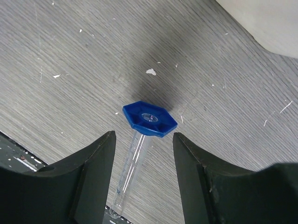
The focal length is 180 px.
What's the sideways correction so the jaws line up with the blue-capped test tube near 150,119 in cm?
0.6 cm right
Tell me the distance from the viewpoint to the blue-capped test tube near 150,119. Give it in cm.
18.5 cm
